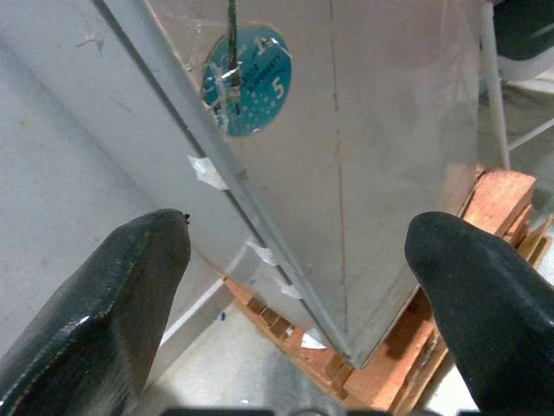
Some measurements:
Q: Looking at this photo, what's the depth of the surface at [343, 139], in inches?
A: 13.1
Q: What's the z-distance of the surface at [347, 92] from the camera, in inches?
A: 12.4
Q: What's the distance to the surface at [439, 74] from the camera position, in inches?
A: 17.4
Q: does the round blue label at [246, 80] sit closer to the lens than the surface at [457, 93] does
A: Yes
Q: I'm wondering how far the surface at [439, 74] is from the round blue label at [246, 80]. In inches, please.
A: 12.4
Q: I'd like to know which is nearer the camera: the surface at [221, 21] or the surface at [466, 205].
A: surface at [221, 21]
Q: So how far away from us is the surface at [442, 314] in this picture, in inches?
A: 3.4
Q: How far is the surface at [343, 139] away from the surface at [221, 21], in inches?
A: 6.4
